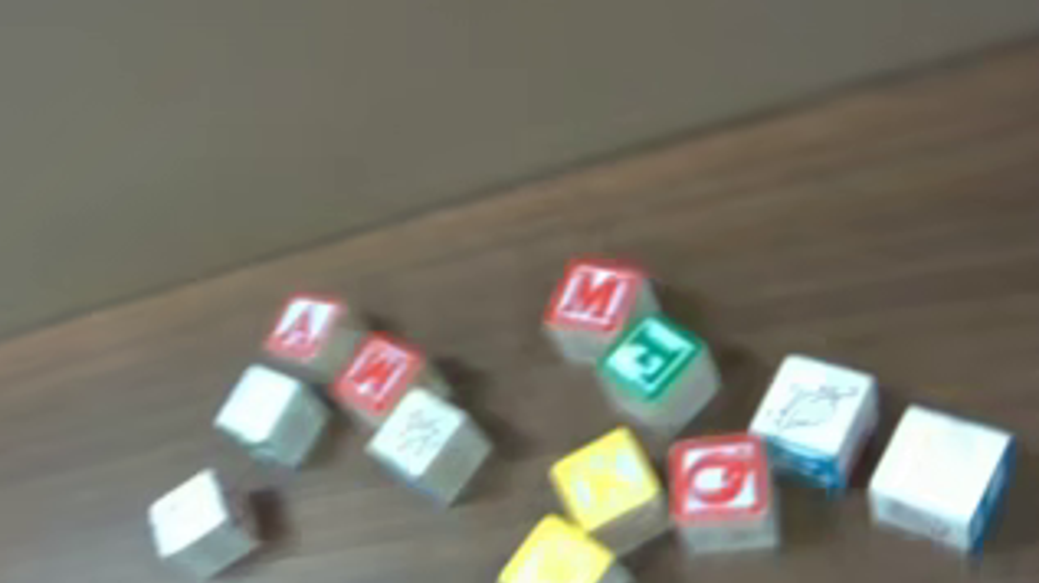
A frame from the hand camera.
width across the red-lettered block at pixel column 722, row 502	0.032 m.
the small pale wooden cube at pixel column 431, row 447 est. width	0.040 m.
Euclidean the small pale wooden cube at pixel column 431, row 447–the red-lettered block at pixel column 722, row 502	0.112 m.
